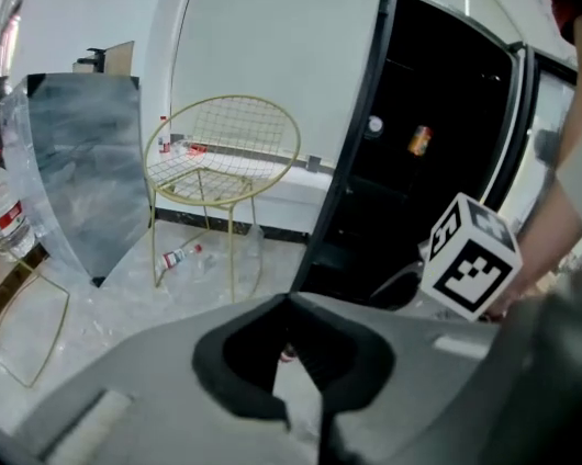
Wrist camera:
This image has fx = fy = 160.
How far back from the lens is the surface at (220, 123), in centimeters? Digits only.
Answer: 72.4
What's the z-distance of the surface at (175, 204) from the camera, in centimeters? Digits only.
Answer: 79.4
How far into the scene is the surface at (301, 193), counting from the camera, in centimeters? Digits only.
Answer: 79.6
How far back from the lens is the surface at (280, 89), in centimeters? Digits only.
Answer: 64.2
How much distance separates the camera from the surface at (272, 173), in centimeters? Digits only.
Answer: 78.8
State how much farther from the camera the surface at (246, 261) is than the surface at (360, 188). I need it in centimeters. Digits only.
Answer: 21.7
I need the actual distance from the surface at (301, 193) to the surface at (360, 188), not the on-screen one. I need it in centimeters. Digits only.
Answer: 29.4
